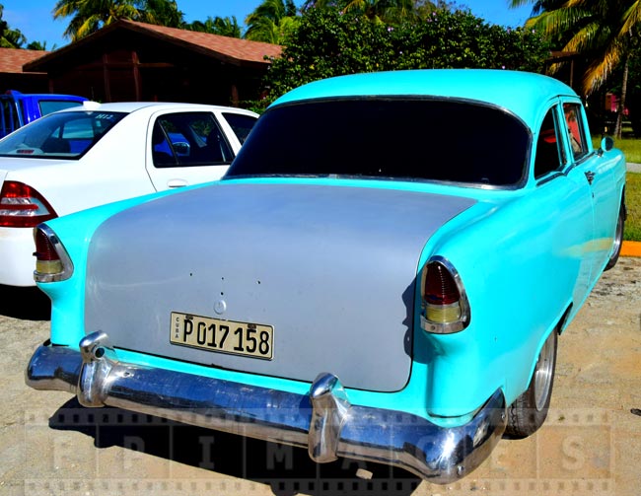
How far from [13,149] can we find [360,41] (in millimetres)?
8182

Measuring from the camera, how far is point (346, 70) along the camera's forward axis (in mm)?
12812

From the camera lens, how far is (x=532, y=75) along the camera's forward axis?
4195 millimetres

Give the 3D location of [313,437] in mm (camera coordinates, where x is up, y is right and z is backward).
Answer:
(-653, -26, -2486)

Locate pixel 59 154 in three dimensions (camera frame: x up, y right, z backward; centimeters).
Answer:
(75, -208, -575)

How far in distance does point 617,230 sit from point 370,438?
5.01m

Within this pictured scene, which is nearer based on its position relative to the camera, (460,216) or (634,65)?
(460,216)

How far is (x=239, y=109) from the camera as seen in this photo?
7070 mm

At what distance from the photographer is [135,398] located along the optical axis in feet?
9.28

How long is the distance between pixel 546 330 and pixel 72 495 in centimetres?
217

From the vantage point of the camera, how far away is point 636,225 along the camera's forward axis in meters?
8.04

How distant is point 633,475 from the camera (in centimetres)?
312

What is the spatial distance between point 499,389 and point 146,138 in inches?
163

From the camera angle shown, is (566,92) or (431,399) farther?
(566,92)

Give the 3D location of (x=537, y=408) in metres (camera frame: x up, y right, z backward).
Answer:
(-0.77, 1.05, -3.47)

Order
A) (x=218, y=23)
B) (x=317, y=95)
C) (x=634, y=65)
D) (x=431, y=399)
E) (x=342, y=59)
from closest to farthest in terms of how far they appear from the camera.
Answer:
(x=431, y=399), (x=317, y=95), (x=342, y=59), (x=634, y=65), (x=218, y=23)

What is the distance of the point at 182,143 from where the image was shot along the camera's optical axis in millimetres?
6250

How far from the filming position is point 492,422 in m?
2.55

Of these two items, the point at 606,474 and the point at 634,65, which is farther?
the point at 634,65

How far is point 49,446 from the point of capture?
11.5 ft

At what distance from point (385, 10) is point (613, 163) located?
1015 inches

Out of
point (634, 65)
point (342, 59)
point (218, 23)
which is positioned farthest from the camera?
point (218, 23)

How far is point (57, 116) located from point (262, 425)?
4724mm
